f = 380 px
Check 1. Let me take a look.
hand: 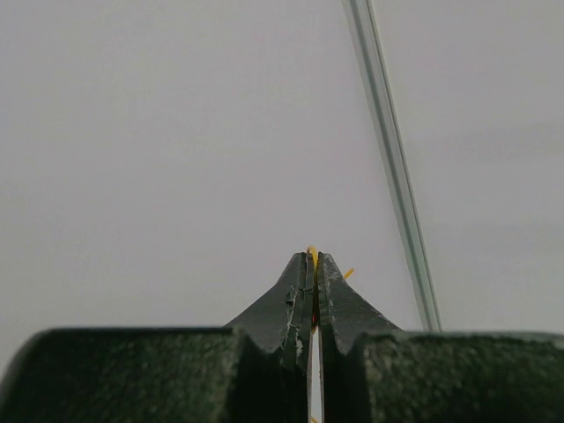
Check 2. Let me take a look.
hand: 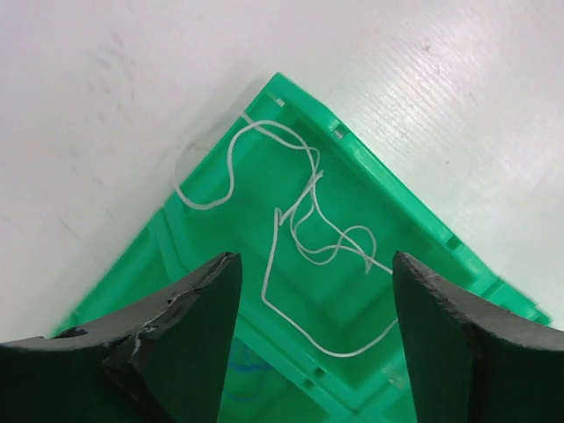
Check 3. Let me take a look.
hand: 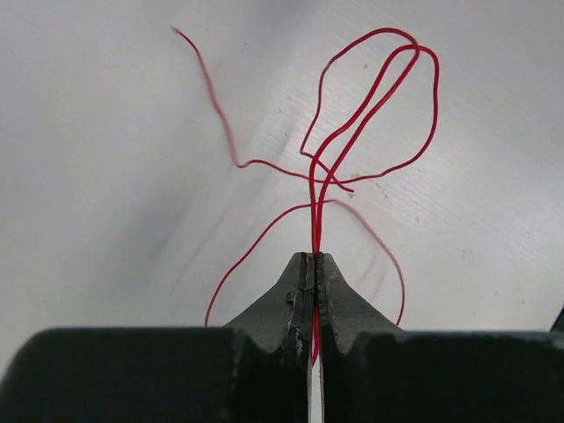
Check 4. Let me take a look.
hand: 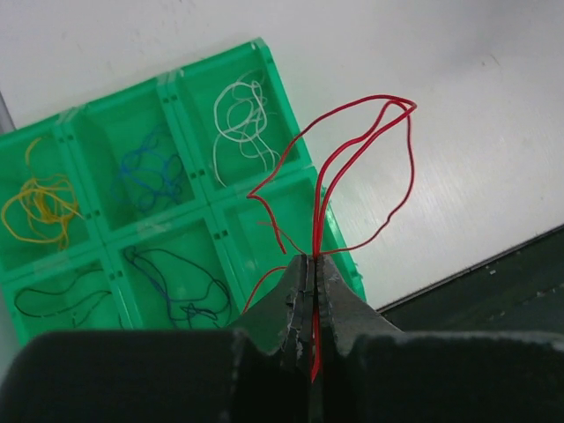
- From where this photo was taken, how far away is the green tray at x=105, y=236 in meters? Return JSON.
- {"value_m": 0.430}
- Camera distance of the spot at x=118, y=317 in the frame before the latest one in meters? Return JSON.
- {"value_m": 0.310}
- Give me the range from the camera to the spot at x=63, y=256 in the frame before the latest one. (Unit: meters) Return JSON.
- {"value_m": 0.302}
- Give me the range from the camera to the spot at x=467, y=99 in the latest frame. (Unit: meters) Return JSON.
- {"value_m": 0.475}
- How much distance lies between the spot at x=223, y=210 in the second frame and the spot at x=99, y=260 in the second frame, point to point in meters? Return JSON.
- {"value_m": 0.112}
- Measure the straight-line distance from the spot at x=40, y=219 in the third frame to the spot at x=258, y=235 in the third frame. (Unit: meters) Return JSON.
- {"value_m": 0.160}
